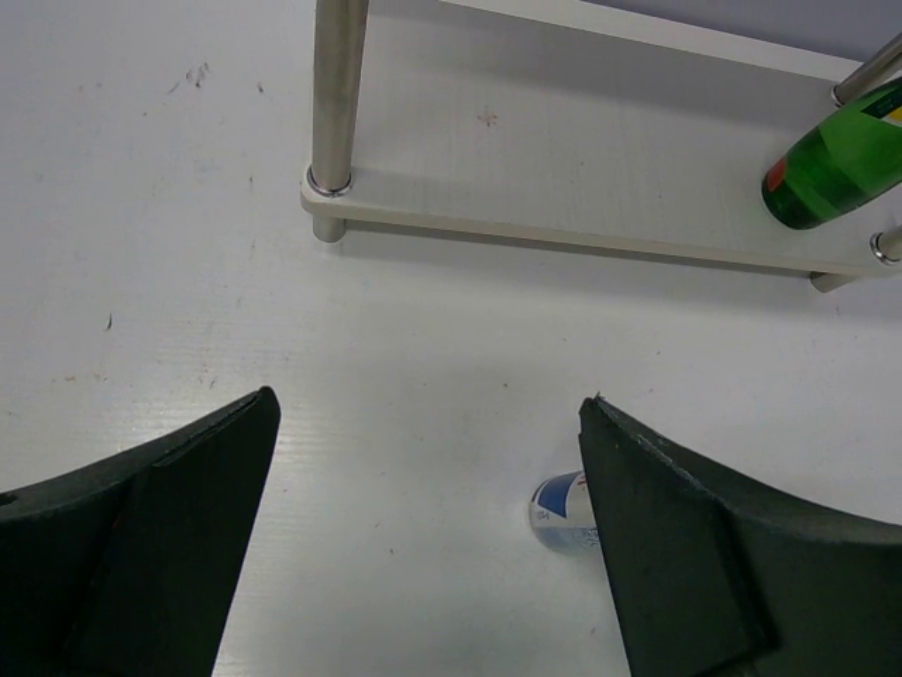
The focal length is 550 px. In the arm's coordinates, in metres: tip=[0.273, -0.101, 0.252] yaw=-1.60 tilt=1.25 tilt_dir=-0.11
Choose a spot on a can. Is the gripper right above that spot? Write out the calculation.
Can: pixel (561, 521)
Where the gripper would land: (351, 491)
Offset right in the picture: about 0.124 m
Offset up in the picture: about -0.018 m
Picture right, in the arm's axes = (cos(yaw), sin(yaw)) = (cos(-1.60), sin(-1.60)) = (-0.029, -1.000)
Picture up, in the arm's axes = (-sin(yaw), cos(yaw)) = (1.000, -0.029)
Move = offset right * picture right + offset up * picture up = 0.124 * (-0.029, -1.000) + (-0.018) * (1.000, -0.029) = (-0.022, -0.123) m
Goal = tip + move = (0.273, -0.101) + (-0.022, -0.123) = (0.251, -0.224) m
Length of the move = sqrt((-0.022)^2 + (-0.123)^2) = 0.125 m
Lined up (within 0.02 m)? 0.125 >= 0.02, so no
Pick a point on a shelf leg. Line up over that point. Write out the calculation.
Shelf leg: pixel (340, 35)
Where the gripper would land: (351, 491)
Offset right in the picture: about -0.034 m
Offset up in the picture: about 0.182 m
Picture right, in the arm's axes = (cos(yaw), sin(yaw)) = (cos(-1.60), sin(-1.60)) = (-0.029, -1.000)
Picture up, in the arm's axes = (-sin(yaw), cos(yaw)) = (1.000, -0.029)
Move = offset right * picture right + offset up * picture up = -0.034 * (-0.029, -1.000) + 0.182 * (1.000, -0.029) = (0.183, 0.029) m
Goal = tip + move = (0.273, -0.101) + (0.183, 0.029) = (0.456, -0.072) m
Length of the move = sqrt(0.183^2 + 0.029^2) = 0.185 m
Already lined up (within 0.02 m)? 0.185 >= 0.02, so no
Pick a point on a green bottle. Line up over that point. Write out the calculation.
Green bottle: pixel (843, 162)
Where the gripper would land: (351, 491)
Offset right in the picture: about 0.312 m
Offset up in the picture: about 0.219 m
Picture right, in the arm's axes = (cos(yaw), sin(yaw)) = (cos(-1.60), sin(-1.60)) = (-0.029, -1.000)
Picture up, in the arm's axes = (-sin(yaw), cos(yaw)) = (1.000, -0.029)
Move = offset right * picture right + offset up * picture up = 0.312 * (-0.029, -1.000) + 0.219 * (1.000, -0.029) = (0.210, -0.318) m
Goal = tip + move = (0.273, -0.101) + (0.210, -0.318) = (0.483, -0.419) m
Length of the move = sqrt(0.210^2 + (-0.318)^2) = 0.381 m
Already lined up (within 0.02 m)? 0.381 >= 0.02, so no
